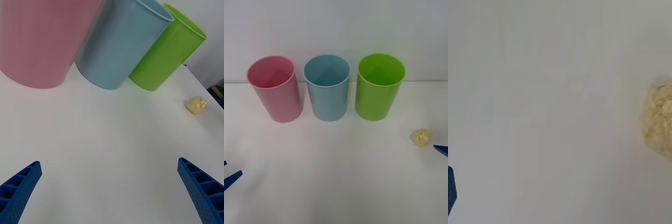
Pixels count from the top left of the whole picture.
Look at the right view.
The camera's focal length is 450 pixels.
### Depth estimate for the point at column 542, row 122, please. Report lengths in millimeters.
It's roughly 350 millimeters from the lens.

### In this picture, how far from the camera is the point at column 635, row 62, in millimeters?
I'd estimate 356 millimeters.

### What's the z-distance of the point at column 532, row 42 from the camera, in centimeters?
It's about 36.0 centimeters away.

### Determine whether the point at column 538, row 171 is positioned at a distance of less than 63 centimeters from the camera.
yep

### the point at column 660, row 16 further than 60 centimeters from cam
nope

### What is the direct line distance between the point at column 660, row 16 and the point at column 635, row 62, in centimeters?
~4.7 centimeters

